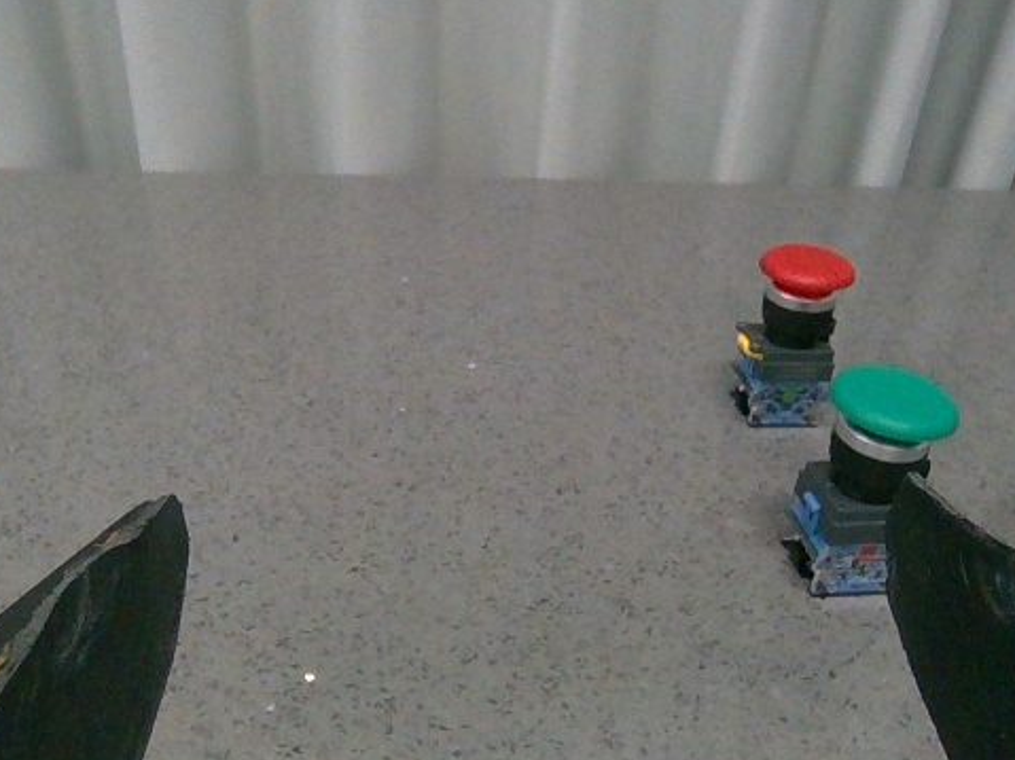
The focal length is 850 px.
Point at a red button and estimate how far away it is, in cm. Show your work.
Position in the image: (806, 272)
Endpoints: (762, 260), (852, 283)
Span in the image = sqrt((852 - 762)^2 + (283 - 260)^2) = 93 px
Physical span: about 3.6 cm
Distance from the camera = focal length * physical span / span in the image = 850 * 3.6 / 93 = 32.9 cm
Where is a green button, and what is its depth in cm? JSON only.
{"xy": [891, 401], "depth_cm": 26.7}
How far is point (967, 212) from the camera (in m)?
0.629
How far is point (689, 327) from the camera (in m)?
0.463
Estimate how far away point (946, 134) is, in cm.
66.8
